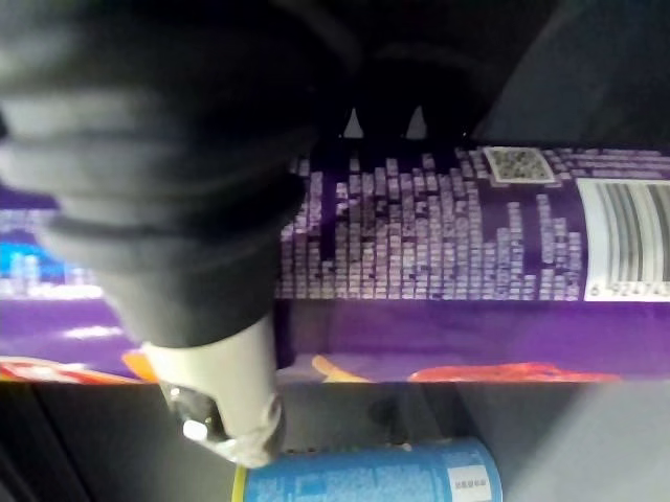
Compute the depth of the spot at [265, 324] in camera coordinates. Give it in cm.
~6.8 cm.
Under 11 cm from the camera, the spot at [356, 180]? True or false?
True.
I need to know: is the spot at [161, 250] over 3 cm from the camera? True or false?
True.
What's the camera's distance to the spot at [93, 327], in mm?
~73 mm.
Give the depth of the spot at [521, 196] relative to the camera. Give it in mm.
~71 mm.
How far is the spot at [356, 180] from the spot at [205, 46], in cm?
~4.0 cm.
